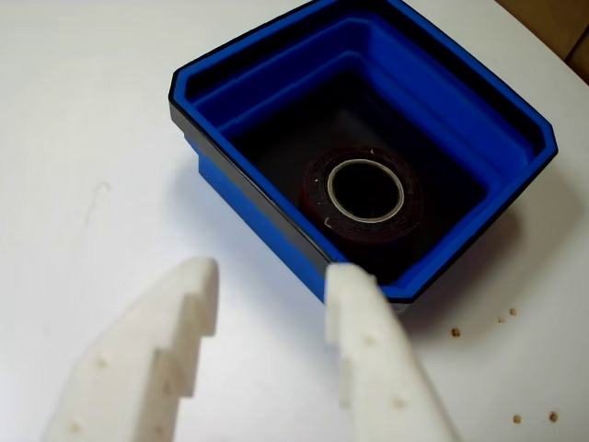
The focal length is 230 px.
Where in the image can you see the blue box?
[277,77]

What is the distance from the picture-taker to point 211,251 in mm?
276

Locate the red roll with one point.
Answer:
[404, 216]

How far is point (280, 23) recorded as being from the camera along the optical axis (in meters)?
0.26

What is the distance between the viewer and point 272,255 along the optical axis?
0.918 ft

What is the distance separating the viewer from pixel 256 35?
25.4cm

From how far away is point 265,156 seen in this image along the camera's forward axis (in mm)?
310

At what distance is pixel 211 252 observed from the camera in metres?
0.28
